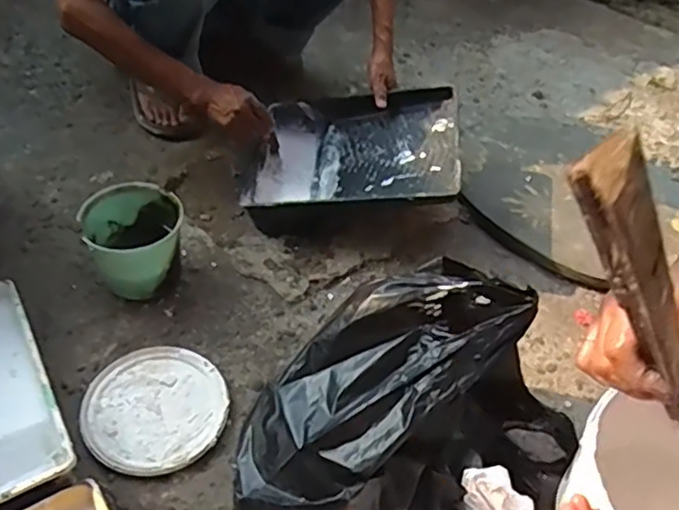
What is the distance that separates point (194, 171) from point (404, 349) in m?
0.632

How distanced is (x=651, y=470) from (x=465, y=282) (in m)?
0.284

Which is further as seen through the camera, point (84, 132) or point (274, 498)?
point (84, 132)

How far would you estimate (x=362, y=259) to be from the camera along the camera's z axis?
41.16 inches

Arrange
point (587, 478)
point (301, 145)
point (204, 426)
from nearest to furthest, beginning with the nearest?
point (587, 478) < point (204, 426) < point (301, 145)

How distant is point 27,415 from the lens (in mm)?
801

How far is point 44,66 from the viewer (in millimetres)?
1403

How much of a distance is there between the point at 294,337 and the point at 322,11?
0.697 m

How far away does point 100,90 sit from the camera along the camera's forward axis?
1.324 m

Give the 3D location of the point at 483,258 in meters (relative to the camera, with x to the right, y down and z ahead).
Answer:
(0.244, 0.005, 1.087)

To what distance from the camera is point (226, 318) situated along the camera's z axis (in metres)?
0.950

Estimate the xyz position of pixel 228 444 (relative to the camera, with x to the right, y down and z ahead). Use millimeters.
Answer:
(-141, 241, 815)

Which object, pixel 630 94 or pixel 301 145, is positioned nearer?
pixel 301 145

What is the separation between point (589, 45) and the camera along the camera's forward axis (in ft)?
5.519

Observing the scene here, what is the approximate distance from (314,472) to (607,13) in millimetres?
1674

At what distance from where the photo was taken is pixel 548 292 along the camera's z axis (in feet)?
3.439

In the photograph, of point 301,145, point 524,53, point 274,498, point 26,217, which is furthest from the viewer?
point 524,53

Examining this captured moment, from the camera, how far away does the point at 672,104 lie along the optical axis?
59.56 inches

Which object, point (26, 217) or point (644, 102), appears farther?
point (644, 102)

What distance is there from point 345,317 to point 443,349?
126 millimetres

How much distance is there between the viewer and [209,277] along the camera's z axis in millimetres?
1003

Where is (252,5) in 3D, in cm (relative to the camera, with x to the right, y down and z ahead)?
(-16.7, -48.0, 123.4)

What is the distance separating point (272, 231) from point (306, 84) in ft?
1.570
